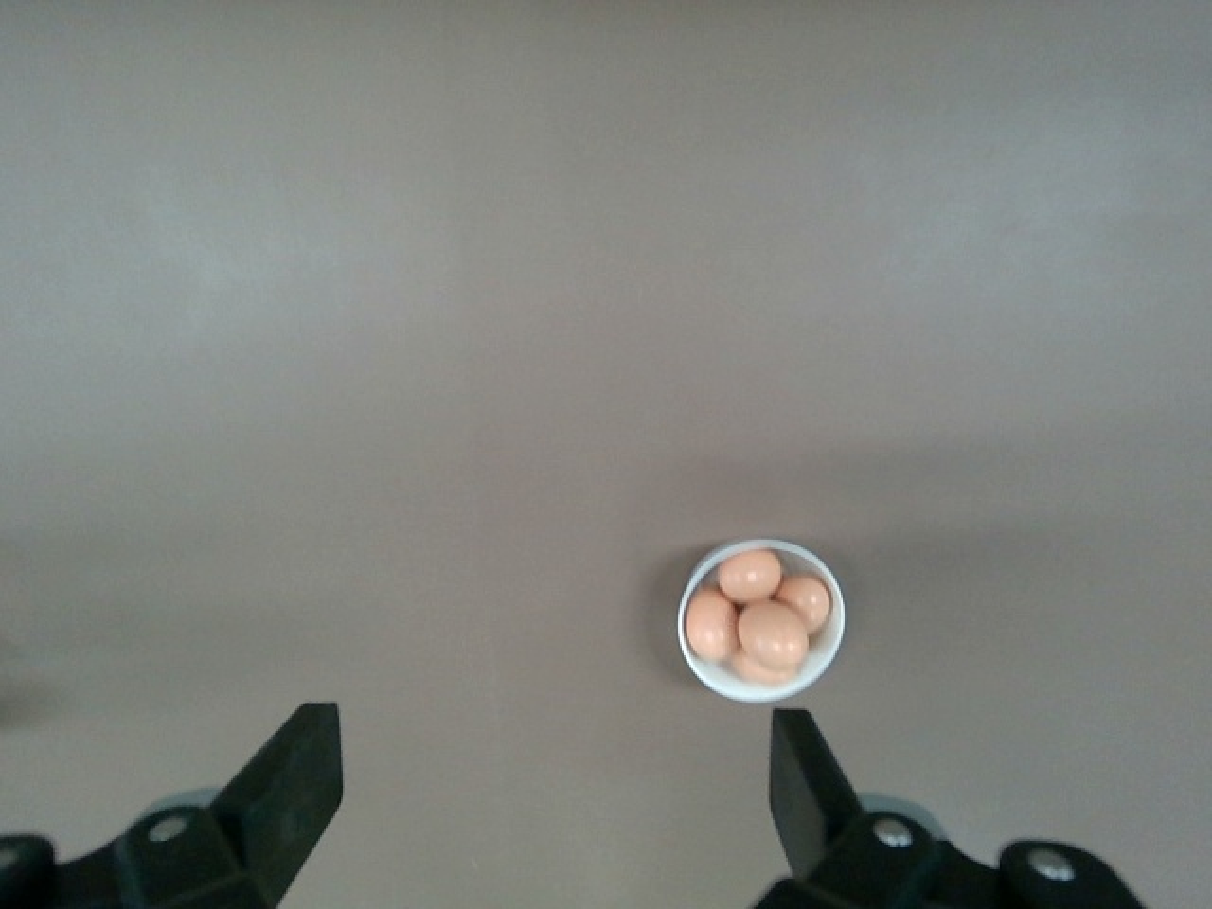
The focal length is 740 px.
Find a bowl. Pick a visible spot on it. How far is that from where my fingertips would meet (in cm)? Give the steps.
Where the fingertips would meet: at (562, 724), depth ≈ 16.4 cm
Bowl: at (798, 559), depth ≈ 53.3 cm
Forward = object depth - fingertip depth = 53.3 - 16.4 = 36.9 cm
Right of the fingertips ≈ 14.7 cm
Down from the fingertips ≈ 1.4 cm
Straight-line distance = √(forward² + right² + down²) = √(36.9² + 14.7² + 1.4²) = 39.7 cm
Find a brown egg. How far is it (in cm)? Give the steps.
Pixel: (712, 639)
Edge pixels: (712, 589), (712, 659)
Apparent size = 659 - 589 = 70 px
True size ≈ 4.8 cm
Distance = focal length × true size / apparent size = 740 × 4.8 / 70 = 50.7 cm
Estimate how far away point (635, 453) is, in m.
0.537
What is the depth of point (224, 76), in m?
0.480
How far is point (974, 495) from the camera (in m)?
0.552
